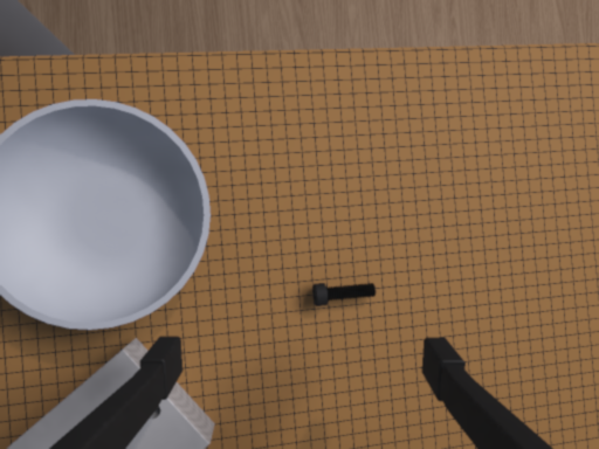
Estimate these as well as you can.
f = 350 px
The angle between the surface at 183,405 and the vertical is 1°.
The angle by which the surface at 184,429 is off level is 1°.
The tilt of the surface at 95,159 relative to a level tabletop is 22°.
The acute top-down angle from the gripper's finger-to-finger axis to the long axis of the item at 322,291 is 4°.
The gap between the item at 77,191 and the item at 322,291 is 62 millimeters.
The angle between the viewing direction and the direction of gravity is 7°.
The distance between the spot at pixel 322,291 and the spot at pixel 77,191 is 138 millimeters.
